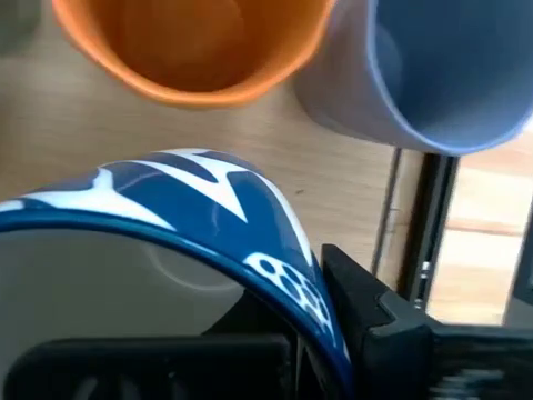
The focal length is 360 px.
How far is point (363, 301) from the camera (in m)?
0.070
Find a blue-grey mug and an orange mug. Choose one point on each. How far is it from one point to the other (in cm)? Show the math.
Blue-grey mug: at (465, 67), depth ≈ 18.0 cm
Orange mug: at (192, 45), depth ≈ 19.5 cm
Gap in the image plane ≈ 14.2 cm
Depth gap = 19.5 - 18.0 = 1.5 cm
Straight-line distance = √(gap in the image plane² + depth gap²) = √(14.2² + 1.5²) = 14.3 cm
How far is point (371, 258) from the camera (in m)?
0.252
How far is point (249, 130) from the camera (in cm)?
21.4
